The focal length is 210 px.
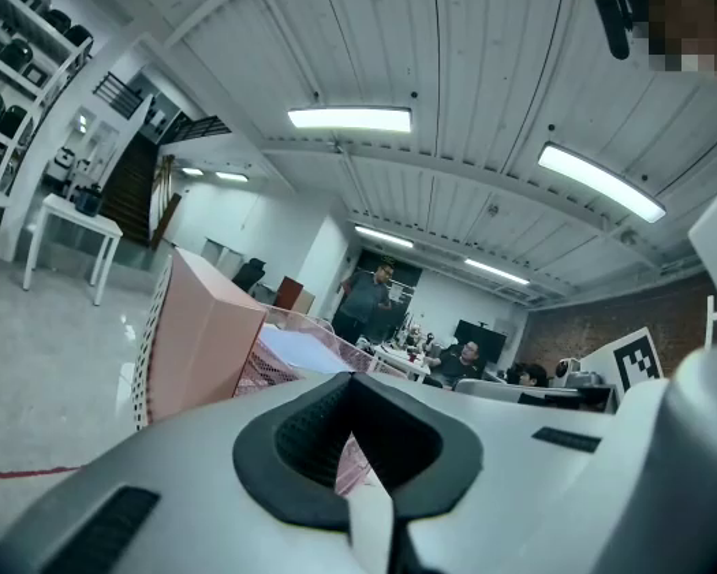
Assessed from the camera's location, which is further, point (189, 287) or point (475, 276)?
point (475, 276)

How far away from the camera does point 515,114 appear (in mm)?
1081

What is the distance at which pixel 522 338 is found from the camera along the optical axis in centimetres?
428.0

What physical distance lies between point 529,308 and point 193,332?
19.461 ft

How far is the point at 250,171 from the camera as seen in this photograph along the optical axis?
3815 millimetres

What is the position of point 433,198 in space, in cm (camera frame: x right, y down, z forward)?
(109.1, -125.5, 272.2)

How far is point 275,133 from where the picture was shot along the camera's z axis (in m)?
2.470

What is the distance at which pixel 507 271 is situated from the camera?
332.0 cm

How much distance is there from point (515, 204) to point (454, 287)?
2925mm

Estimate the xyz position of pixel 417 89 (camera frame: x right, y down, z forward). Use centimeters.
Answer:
(51.0, -163.1, 125.8)

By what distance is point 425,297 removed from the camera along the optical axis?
190.11 inches

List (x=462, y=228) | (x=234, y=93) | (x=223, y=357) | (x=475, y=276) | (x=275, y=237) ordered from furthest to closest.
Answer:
1. (x=475, y=276)
2. (x=275, y=237)
3. (x=462, y=228)
4. (x=234, y=93)
5. (x=223, y=357)

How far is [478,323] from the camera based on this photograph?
455.3 centimetres

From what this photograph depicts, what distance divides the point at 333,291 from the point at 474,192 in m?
3.486

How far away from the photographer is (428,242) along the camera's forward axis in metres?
3.820

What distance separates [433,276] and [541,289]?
2.459 meters

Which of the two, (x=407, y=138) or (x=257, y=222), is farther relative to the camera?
(x=257, y=222)

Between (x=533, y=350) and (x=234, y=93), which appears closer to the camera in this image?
(x=234, y=93)

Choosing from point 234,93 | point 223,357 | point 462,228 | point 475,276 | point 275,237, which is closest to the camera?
point 223,357

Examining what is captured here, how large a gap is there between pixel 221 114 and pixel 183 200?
4085 millimetres

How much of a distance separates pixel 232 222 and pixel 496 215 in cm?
493.6

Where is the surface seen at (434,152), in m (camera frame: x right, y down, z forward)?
(0.839, -1.437, 1.893)

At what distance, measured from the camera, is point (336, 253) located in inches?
173.93
